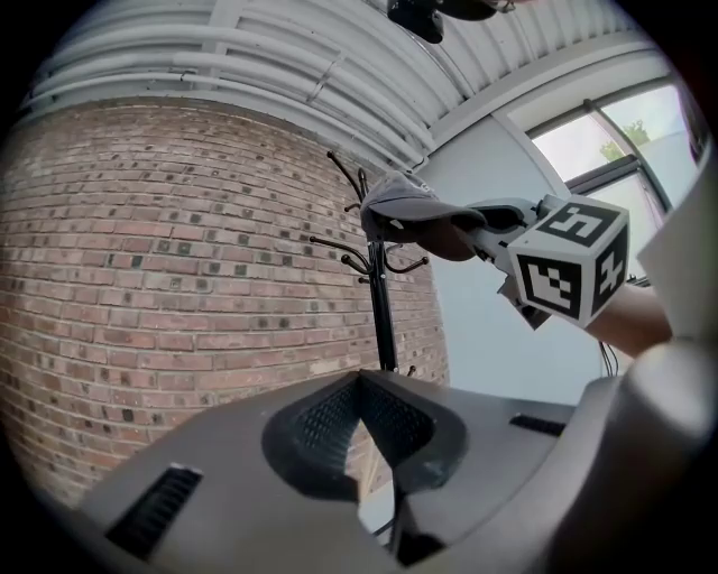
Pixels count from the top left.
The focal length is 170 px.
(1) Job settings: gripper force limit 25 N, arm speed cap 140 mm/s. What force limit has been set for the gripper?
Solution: The gripper force limit is set to 25 N.
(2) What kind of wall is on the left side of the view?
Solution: A red brick wall
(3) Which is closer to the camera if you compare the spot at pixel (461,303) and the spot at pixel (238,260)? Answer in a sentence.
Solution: Of the spot at pixel (461,303) and the spot at pixel (238,260), the one in front from the camera's view is the spot at pixel (238,260).
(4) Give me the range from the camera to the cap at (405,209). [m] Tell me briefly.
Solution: The scene depth at the cap at (405,209) is 0.215 metres.
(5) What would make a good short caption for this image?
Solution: Gripper with marker cube beside a hooked rack
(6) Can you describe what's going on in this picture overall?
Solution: A fisheye view looks up past a gripper toward a room with a brick wall, a pale wall and a white ribbed ceiling. A cap is by a black rack with curved hooks, next to another gripping device that carries a cube with black and white markers. Daylight comes in through a window on the right.
